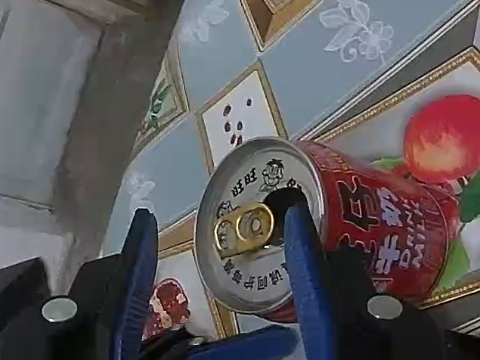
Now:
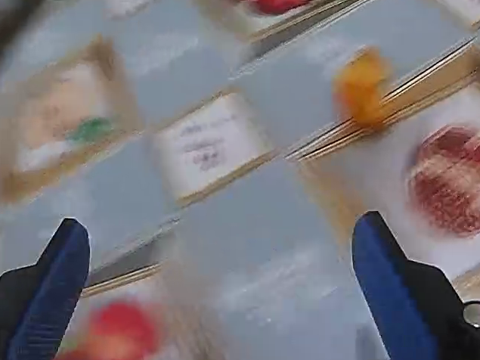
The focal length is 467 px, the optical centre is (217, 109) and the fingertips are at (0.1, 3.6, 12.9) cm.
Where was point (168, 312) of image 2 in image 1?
out of view
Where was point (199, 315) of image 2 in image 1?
out of view
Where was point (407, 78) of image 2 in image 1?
out of view
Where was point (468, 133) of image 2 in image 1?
out of view
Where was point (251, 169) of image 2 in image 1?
out of view
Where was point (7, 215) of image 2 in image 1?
[277, 44]
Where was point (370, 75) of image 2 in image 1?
out of view
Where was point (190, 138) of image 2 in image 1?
out of view
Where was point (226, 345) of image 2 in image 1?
out of view
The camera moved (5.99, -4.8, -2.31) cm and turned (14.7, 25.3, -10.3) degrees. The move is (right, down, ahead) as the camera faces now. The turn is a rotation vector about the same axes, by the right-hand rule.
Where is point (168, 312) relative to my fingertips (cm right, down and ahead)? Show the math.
In image 1: out of view, so can't triangulate
Depth ≈ 23.0 cm
Right of the camera ≈ -2.6 cm
Down from the camera ≈ 10.8 cm
From the fingertips = (right, down, depth) − fingertips = (-2.6, 10.8, 23.0) − (0.1, 3.6, 12.9) = (-2.7, 7.2, 10.1) cm
Between the fingers? no
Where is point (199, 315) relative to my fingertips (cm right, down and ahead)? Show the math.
In image 1: out of view, so can't triangulate
Depth ≈ 22.2 cm
Right of the camera ≈ -0.9 cm
Down from the camera ≈ 10.5 cm
From the fingertips = (right, down, depth) − fingertips = (-0.9, 10.5, 22.2) − (0.1, 3.6, 12.9) = (-1.0, 6.9, 9.3) cm
Between the fingers? no
